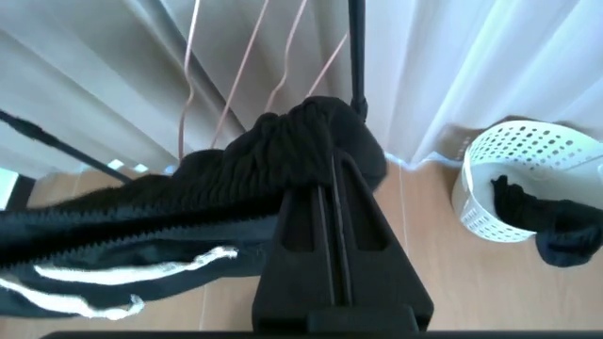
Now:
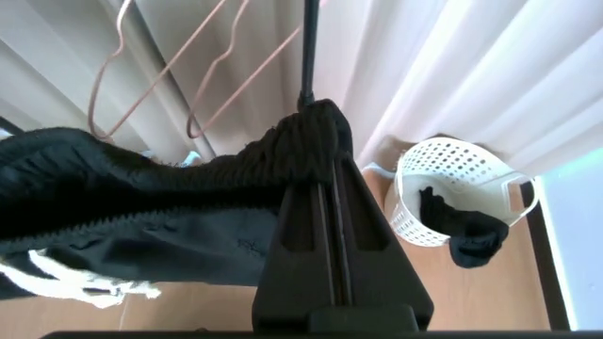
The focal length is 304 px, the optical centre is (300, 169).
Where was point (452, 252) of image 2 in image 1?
[540, 249]
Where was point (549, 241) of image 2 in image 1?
out of view
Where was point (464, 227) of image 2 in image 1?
[553, 220]
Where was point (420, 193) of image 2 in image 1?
[493, 183]
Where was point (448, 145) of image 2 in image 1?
[522, 128]
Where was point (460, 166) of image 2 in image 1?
[539, 150]
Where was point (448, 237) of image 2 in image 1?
[533, 233]
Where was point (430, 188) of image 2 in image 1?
[503, 177]
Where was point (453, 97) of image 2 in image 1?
[524, 77]
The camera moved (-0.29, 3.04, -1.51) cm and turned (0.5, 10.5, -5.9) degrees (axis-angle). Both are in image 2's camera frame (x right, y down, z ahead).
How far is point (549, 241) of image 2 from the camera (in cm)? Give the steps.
In image 1: out of view, so can't triangulate
Depth ≈ 121.5 cm
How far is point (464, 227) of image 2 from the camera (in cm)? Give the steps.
In image 1: (553, 220)
Lens distortion: small
With the camera's turn undone = (553, 220) rotated by (-0.5, -10.5, 5.9) degrees = (465, 237)
Disparity in y = 237 - 227 = 10 px
Pixels from centre = 237 - 169 = 68 px
Depth = (focal length * move down - pixels from centre * move ahead) / disparity = (304 * 3.04 - 68 * (-1.51)) / 10 = (924.16 - (-102.68)) / 10 = 1026.84 / 10 = 102.7 cm
